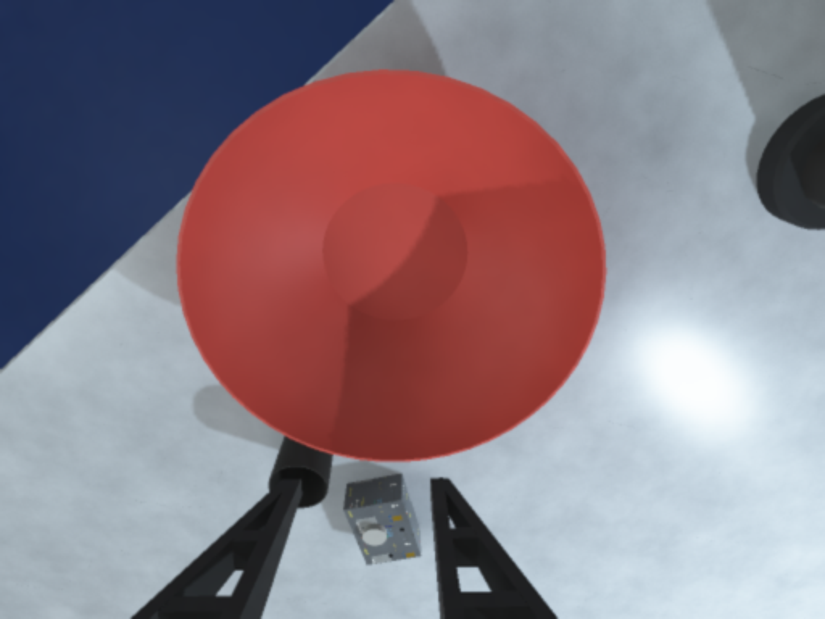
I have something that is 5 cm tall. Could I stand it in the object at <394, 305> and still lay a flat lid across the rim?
Yep

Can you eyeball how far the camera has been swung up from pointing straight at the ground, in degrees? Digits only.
27

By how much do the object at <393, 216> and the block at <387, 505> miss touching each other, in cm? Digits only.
11

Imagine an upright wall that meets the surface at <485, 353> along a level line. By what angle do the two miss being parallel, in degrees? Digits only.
43

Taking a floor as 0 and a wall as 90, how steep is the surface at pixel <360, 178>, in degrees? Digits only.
40

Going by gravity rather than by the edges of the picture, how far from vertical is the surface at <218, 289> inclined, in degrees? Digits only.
34

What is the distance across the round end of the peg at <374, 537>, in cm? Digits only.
2

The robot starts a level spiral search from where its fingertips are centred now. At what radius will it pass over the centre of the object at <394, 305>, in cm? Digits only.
3

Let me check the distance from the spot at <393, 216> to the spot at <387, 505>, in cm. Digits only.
26

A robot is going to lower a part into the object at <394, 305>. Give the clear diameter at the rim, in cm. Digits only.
24

